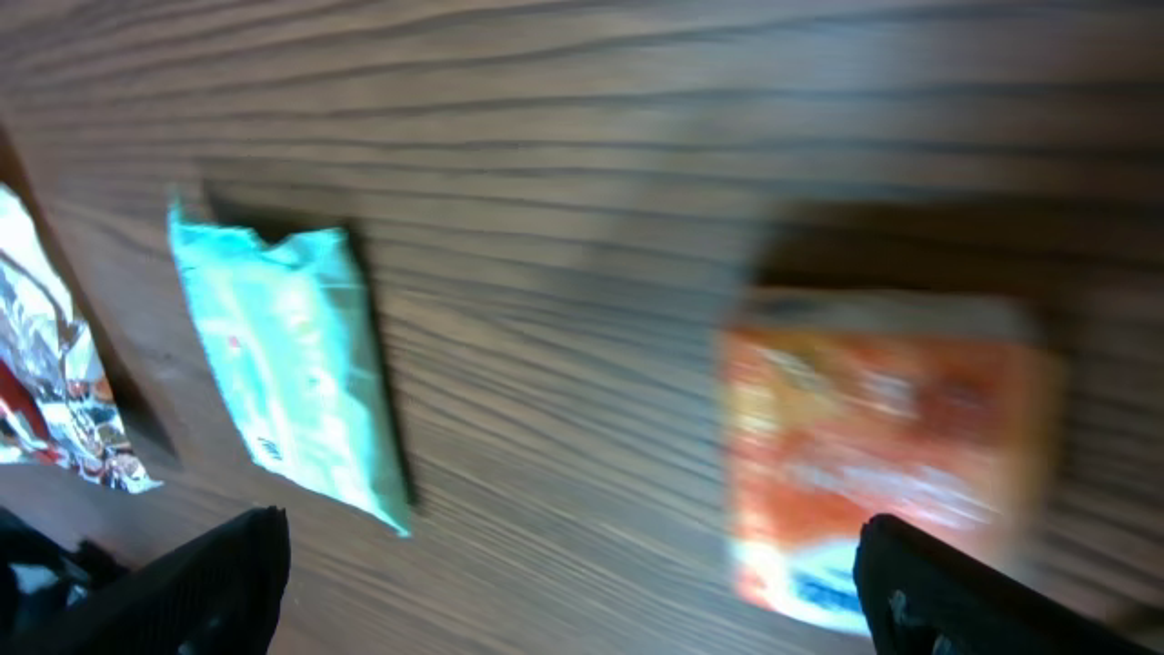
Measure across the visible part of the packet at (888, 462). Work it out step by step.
Real size ≈ 6.5 cm
Opposite edges: (727, 459), (1048, 465)
Apparent size = √((1048 - 727)² + (465 - 459)²) = 321 px
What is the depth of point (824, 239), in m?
0.12
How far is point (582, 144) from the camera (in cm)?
13.4
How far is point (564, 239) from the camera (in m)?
0.15
